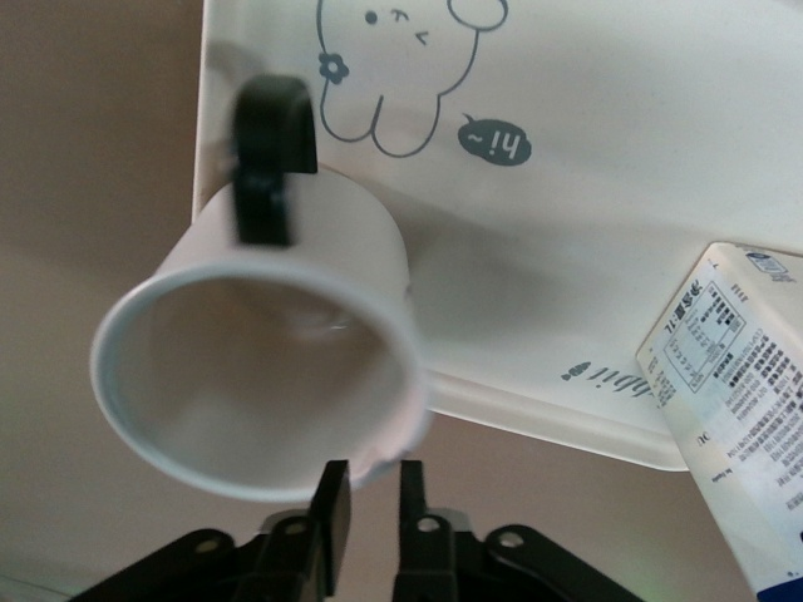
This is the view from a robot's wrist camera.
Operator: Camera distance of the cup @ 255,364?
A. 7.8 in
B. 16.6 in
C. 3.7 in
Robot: A
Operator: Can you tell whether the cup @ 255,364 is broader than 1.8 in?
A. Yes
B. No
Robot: A
